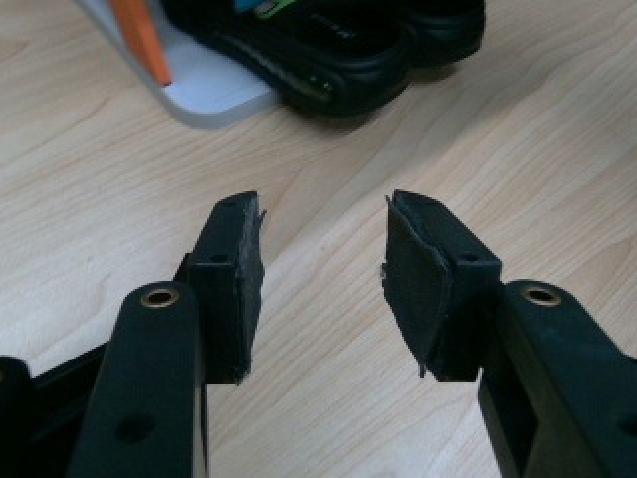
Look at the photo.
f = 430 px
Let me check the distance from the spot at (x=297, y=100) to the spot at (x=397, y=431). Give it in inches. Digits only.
6.5

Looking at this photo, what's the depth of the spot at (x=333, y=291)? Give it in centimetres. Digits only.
19.9

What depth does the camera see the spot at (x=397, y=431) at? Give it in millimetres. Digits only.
175

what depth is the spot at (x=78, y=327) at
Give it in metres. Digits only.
0.169

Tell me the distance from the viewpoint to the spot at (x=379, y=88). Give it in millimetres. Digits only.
219

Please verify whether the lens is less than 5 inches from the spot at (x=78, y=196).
no

